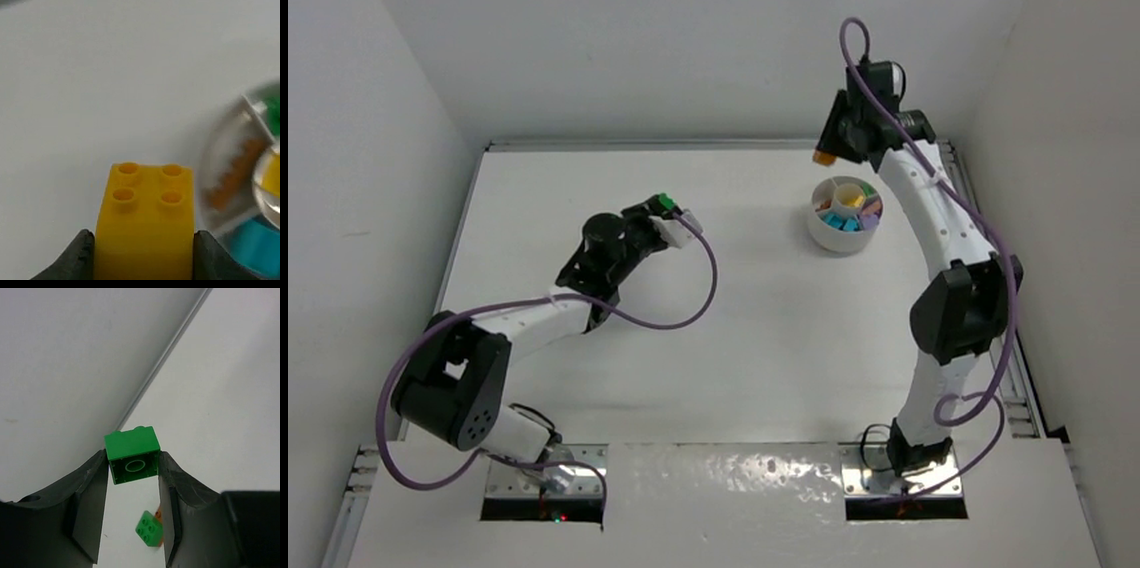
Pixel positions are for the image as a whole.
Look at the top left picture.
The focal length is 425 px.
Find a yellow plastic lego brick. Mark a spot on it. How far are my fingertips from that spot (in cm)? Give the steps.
Where the fingertips would meet: at (143, 240), depth ~ 14.9 cm
Yellow plastic lego brick: at (144, 224), depth ~ 14.0 cm
Forward = object depth - fingertip depth = 14.0 - 14.9 = -0.9 cm
Right of the fingertips ~ 0.0 cm
Down from the fingertips ~ -0.6 cm
Distance = sqrt(forward**2 + right**2 + down**2) = sqrt((-0.9)**2 + 0.0**2 + (-0.6)**2) = 1.1 cm
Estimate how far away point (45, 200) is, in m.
0.432
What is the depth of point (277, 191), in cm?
28.7
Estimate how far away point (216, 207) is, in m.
0.330
